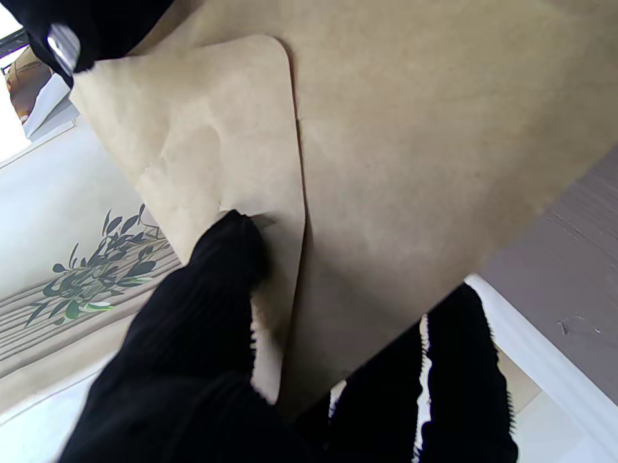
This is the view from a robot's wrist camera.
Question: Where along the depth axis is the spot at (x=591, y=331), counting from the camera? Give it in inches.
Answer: 14.9 in

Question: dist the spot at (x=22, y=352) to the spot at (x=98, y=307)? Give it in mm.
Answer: 132 mm

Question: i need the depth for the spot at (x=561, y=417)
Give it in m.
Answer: 0.395 m

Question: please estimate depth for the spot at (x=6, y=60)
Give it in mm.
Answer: 2130 mm

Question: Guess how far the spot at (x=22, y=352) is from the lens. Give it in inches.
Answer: 21.2 in

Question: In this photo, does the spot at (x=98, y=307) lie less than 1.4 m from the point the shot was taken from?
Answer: yes

